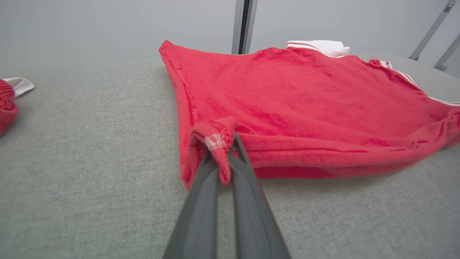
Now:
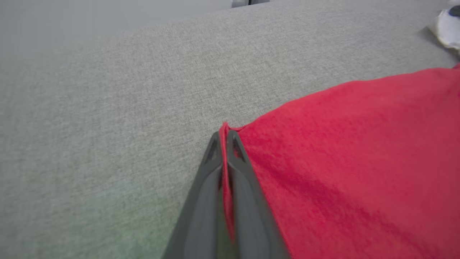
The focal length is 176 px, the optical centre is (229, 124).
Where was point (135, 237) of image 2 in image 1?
[131, 115]
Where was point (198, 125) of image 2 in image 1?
[171, 88]
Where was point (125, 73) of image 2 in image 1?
[142, 71]
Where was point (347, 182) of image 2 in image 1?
[228, 106]
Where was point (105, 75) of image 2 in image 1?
[132, 71]
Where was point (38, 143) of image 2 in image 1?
[93, 89]
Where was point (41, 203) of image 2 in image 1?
[91, 105]
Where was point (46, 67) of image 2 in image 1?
[100, 66]
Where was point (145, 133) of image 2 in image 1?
[146, 89]
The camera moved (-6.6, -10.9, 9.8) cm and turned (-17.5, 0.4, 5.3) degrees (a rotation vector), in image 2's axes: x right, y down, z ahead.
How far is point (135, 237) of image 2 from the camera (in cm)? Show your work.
Match in image 1: (131, 115)
Lens distortion: small
With the camera's turn undone = (131, 115) rotated by (17.5, -0.4, -5.3) degrees = (121, 68)
Parallax in y = 68 - 237 = -169 px
Pixels from centre = 68 - 124 = -56 px
Depth = (focal length * move down - pixels from centre * move ahead) / parallax = (176 * (-10.9) - (-56) * 9.8) / (-169) = (-1918.4 - (-548.8)) / (-169) = -1369.6 / (-169) = 8.1 cm
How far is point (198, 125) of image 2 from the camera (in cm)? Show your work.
Match in image 1: (171, 88)
Lens distortion: small
With the camera's turn undone = (171, 88) rotated by (17.5, -0.4, -5.3) degrees = (157, 33)
Parallax in y = 33 - 125 = -92 px
Pixels from centre = 33 - 124 = -91 px
Depth = (focal length * move down - pixels from centre * move ahead) / parallax = (176 * (-10.9) - (-91) * 9.8) / (-92) = (-1918.4 - (-891.8)) / (-92) = -1026.6 / (-92) = 11.2 cm
